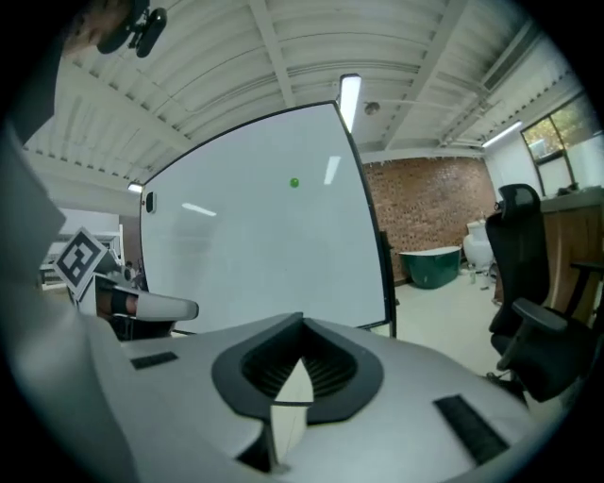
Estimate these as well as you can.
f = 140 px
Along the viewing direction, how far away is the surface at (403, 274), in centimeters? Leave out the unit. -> 242.9
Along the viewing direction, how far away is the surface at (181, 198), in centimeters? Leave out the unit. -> 53.8
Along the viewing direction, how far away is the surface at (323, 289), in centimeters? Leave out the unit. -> 46.2
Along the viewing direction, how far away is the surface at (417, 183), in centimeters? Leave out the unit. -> 236.5
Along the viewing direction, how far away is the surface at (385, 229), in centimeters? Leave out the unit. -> 247.0
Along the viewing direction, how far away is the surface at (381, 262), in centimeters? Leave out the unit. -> 43.7
